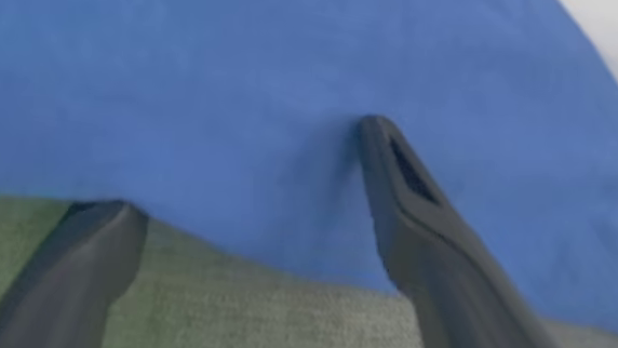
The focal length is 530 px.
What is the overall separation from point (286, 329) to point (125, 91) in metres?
0.06

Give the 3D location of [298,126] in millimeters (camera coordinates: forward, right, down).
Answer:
(104, -2, -10)

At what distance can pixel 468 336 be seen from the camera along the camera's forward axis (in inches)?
2.79

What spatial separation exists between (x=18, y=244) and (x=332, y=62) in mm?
67

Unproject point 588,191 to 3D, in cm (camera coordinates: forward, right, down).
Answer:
(14.8, 7.2, 0.4)

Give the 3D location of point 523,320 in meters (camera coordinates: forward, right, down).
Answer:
(0.070, 0.026, 0.017)

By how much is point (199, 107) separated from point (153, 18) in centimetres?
1.8

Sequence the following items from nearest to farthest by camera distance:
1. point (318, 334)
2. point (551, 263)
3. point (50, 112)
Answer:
point (50, 112), point (318, 334), point (551, 263)

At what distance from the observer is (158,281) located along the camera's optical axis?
101mm

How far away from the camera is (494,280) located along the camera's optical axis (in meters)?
0.07

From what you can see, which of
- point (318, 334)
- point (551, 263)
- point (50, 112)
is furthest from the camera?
point (551, 263)

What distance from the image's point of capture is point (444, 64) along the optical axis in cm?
11.6

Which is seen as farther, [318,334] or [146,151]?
[318,334]

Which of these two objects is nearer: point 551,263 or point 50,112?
point 50,112

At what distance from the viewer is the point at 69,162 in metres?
0.08

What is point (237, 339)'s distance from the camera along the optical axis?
0.362 ft

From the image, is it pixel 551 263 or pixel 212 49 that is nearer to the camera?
pixel 212 49

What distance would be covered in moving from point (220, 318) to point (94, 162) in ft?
0.14

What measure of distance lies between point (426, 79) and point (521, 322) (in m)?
0.06

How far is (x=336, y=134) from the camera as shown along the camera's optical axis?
10.8cm

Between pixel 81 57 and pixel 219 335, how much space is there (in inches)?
2.39

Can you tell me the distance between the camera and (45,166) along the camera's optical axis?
0.267 feet

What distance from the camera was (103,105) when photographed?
8.4 centimetres
